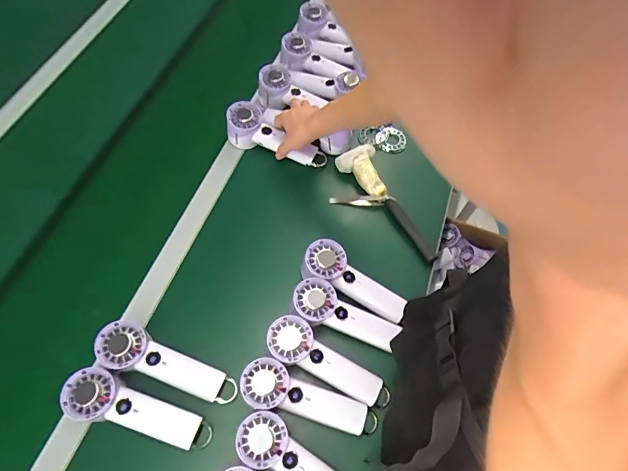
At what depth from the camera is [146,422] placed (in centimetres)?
53.4

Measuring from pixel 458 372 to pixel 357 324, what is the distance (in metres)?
0.242

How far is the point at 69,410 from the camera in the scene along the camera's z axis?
0.517 meters

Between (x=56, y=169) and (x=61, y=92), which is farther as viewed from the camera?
(x=56, y=169)

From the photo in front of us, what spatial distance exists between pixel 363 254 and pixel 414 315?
334 millimetres

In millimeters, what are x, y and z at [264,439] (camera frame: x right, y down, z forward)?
(-62, 256, 509)

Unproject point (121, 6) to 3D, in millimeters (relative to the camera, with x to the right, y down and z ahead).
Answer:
(-596, -710, 1267)

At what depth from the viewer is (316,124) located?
0.619 m

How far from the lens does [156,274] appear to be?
697mm

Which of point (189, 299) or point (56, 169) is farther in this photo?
point (56, 169)

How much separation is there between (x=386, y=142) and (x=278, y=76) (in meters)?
0.263

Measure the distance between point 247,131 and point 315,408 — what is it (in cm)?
49.1

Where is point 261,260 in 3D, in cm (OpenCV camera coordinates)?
(-9.9, 4.8, 76.8)

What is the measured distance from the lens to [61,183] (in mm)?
1485

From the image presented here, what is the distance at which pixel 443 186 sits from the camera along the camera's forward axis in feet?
3.110

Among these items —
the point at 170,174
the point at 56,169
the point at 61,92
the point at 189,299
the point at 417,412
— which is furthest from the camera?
the point at 170,174

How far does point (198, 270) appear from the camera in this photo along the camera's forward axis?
2.332 ft

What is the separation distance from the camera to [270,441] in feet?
1.670

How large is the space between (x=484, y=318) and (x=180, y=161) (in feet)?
4.910

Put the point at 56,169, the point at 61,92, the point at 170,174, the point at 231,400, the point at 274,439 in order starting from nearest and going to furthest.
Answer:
the point at 274,439 < the point at 231,400 < the point at 61,92 < the point at 56,169 < the point at 170,174

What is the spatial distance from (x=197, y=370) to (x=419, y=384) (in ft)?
1.028

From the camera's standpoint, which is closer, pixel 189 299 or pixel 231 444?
pixel 231 444

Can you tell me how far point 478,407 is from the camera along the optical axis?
13.35 inches
